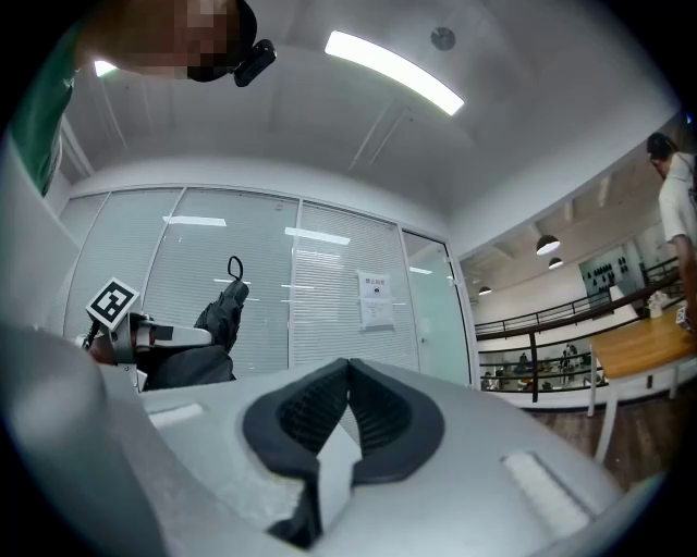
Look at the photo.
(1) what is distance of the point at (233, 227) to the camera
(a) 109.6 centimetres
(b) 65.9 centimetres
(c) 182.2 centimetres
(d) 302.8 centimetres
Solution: a
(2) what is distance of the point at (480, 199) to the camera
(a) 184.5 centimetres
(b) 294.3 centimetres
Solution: a
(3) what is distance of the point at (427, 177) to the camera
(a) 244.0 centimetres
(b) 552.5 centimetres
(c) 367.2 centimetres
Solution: a
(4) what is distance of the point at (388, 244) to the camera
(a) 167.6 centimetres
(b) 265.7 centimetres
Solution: a
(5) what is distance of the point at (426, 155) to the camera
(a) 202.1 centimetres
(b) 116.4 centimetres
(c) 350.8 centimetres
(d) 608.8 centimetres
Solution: a
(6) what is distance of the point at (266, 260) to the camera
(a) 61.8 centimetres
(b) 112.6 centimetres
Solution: b
